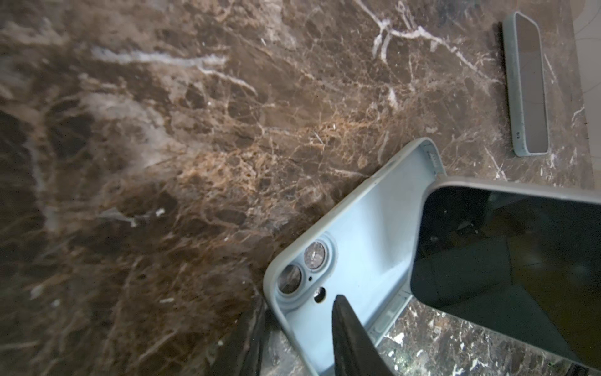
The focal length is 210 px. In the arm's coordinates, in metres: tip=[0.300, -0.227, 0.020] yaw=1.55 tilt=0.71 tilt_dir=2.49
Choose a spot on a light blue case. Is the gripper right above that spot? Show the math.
Light blue case: pixel (366, 232)
Going straight down, the gripper lands at: (285, 300)
Offset right in the picture ≈ 0.052 m
Offset up in the picture ≈ 0.028 m
Picture right, in the arm's axes = (cos(yaw), sin(yaw)) = (cos(1.55), sin(1.55)) = (0.021, 1.000)
Picture up, in the arm's axes = (-sin(yaw), cos(yaw)) = (-1.000, 0.021)
Move = offset right × picture right + offset up × picture up = 0.052 × (0.021, 1.000) + 0.028 × (-1.000, 0.021) = (-0.027, 0.053) m
New position = tip + move = (0.300, -0.227) + (-0.027, 0.053) = (0.273, -0.174) m
Length of the move = √((-0.027)² + 0.053²) = 0.059 m
Lined up (within 0.02 m)? 0.059 ≥ 0.02, so no
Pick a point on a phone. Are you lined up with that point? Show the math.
Phone: pixel (508, 261)
Going straight down, the gripper lands at: (285, 300)
Offset right in the picture ≈ 0.073 m
Offset up in the picture ≈ 0.022 m
Picture right, in the arm's axes = (cos(yaw), sin(yaw)) = (cos(1.55), sin(1.55)) = (0.021, 1.000)
Picture up, in the arm's axes = (-sin(yaw), cos(yaw)) = (-1.000, 0.021)
Move = offset right × picture right + offset up × picture up = 0.073 × (0.021, 1.000) + 0.022 × (-1.000, 0.021) = (-0.020, 0.073) m
New position = tip + move = (0.300, -0.227) + (-0.020, 0.073) = (0.280, -0.154) m
Length of the move = √((-0.020)² + 0.073²) = 0.076 m
Lined up (within 0.02 m)? 0.076 ≥ 0.02, so no
